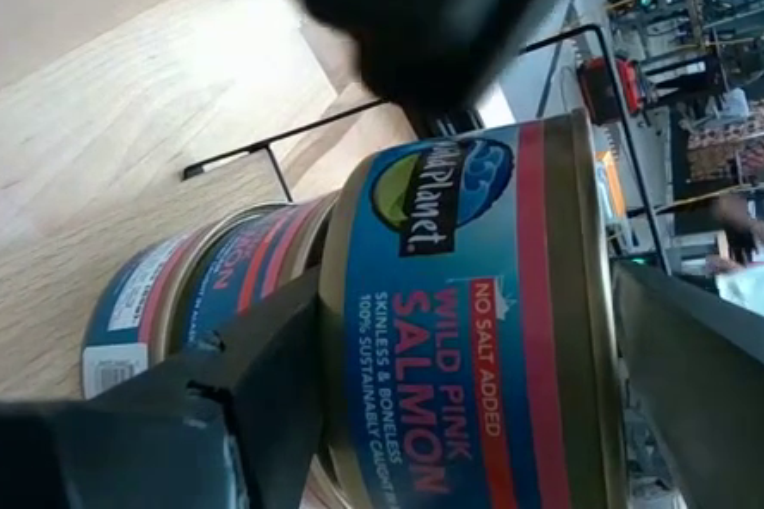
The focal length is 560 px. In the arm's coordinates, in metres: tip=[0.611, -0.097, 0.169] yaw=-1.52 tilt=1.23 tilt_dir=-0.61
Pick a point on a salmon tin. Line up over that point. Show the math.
Salmon tin: pixel (468, 322)
Spot straight below the gripper: (40, 365)
Offset right in the image ≈ -0.019 m (measured parallel to the ground, though from here the point appears right of the landing spot)
Offset up in the image ≈ -0.011 m (measured parallel to the ground, though from here the point appears above the landing spot)
Image right, in the arm's axes = (cos(yaw), sin(yaw)) = (cos(-1.52), sin(-1.52)) = (0.051, -0.999)
Image up, in the arm's axes = (-sin(yaw), cos(yaw)) = (0.999, 0.051)
Move = offset right · image right + offset up · image up = -0.019 · (0.051, -0.999) + (-0.011) · (0.999, 0.051) = (-0.012, 0.018) m
Target = tip + move = (0.611, -0.097) + (-0.012, 0.018) = (0.599, -0.079) m
Length of the move = √((-0.012)² + 0.018²) = 0.022 m
Lined up before moving (within 0.02 m)? 0.022 ≥ 0.02, so no
